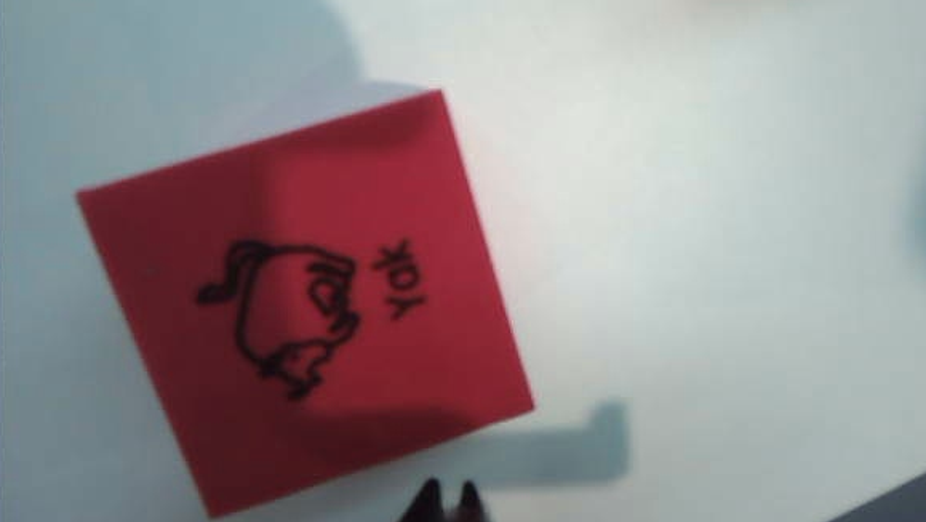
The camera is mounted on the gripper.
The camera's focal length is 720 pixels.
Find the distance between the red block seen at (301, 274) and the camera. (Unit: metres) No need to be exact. 0.10 metres
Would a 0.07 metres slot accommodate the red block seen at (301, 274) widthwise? yes
